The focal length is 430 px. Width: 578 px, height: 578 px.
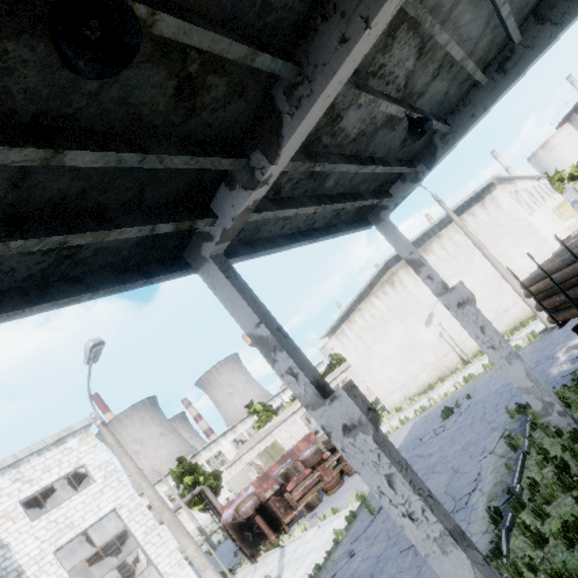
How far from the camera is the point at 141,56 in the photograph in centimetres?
406

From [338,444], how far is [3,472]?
19.2 meters

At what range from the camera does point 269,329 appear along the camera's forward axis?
20.8ft

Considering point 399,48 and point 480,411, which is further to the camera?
point 480,411

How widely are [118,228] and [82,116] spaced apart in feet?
4.25

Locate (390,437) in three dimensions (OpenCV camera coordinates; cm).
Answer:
(638, 927, 2589)

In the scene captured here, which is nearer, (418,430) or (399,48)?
(399,48)

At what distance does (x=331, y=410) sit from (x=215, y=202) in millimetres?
3352

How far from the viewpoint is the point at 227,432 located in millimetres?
75520

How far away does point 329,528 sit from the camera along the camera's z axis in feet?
62.0

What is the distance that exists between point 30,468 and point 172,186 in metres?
19.7

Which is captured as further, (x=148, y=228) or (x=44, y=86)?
(x=148, y=228)

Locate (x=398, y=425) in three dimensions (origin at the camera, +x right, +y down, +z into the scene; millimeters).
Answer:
(7048, 8712, 26475)

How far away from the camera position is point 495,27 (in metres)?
8.82

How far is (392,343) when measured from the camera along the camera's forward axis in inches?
1223

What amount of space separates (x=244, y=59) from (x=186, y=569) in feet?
74.6

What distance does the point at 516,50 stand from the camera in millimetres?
9635

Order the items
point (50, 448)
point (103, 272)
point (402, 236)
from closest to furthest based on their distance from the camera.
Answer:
point (103, 272) → point (402, 236) → point (50, 448)

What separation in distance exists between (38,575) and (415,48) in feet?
72.2

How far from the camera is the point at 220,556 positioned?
110 ft

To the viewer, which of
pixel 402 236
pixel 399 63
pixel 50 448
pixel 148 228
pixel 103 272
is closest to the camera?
pixel 148 228

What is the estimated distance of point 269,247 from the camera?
28.3ft

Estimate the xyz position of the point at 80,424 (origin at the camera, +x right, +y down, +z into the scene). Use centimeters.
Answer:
(-998, 669, 2214)
